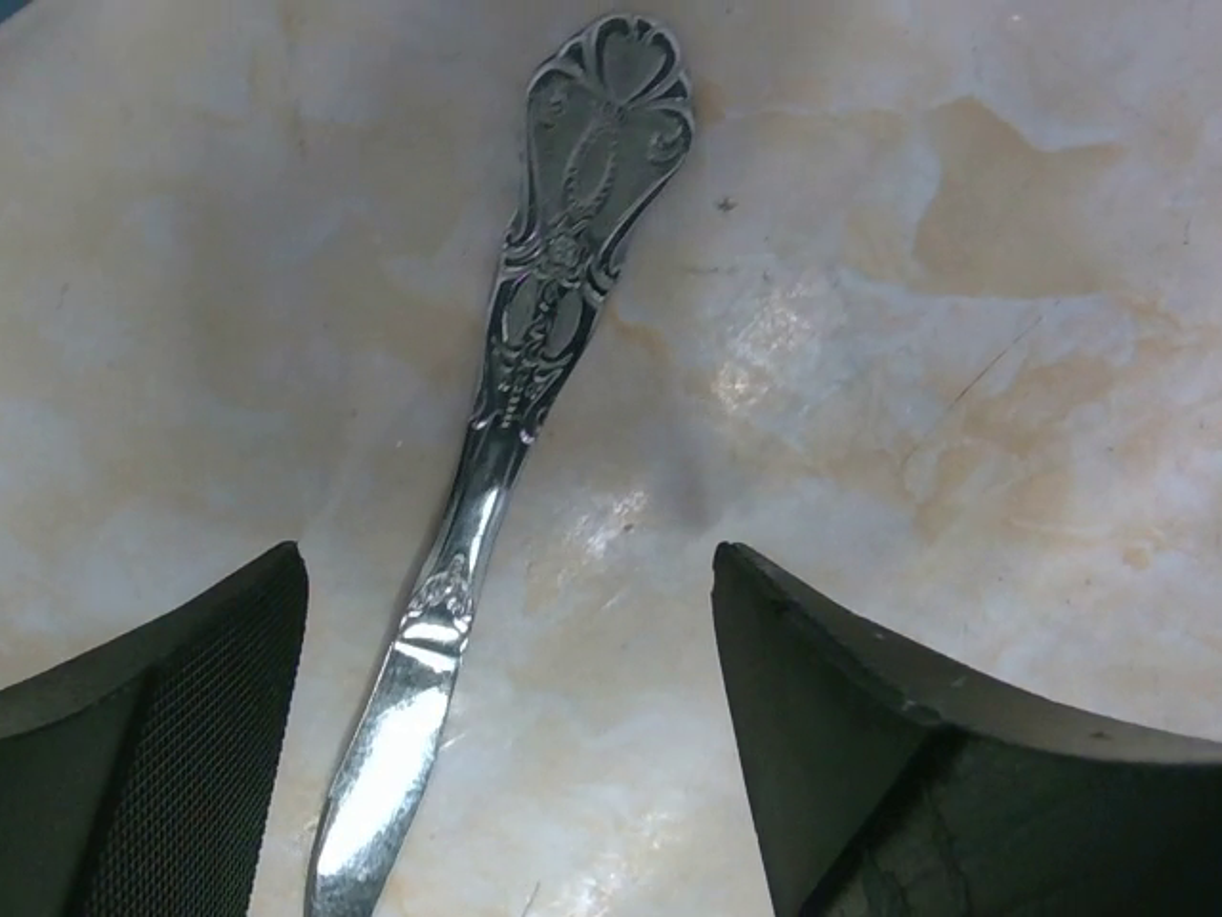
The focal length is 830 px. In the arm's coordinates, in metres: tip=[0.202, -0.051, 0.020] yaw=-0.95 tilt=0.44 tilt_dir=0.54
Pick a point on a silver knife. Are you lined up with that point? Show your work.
Silver knife: at (611, 96)
Where the gripper would land: (508, 535)
Gap right in the picture ≈ 0.015 m
Gap up in the picture ≈ 0.078 m
Picture right, in the arm's axes = (cos(yaw), sin(yaw)) = (cos(-0.95), sin(-0.95)) = (0.582, -0.813)
Picture up, in the arm's axes = (-sin(yaw), cos(yaw)) = (0.813, 0.582)
Move = gap right × picture right + gap up × picture up = 0.015 × (0.582, -0.813) + 0.078 × (0.813, 0.582) = (0.072, 0.033) m
New position = tip + move = (0.202, -0.051) + (0.072, 0.033) = (0.274, -0.018) m
Distance to move = √(0.072² + 0.033²) = 0.079 m
Lined up (within 0.02 m)? 0.079 ≥ 0.02, so no
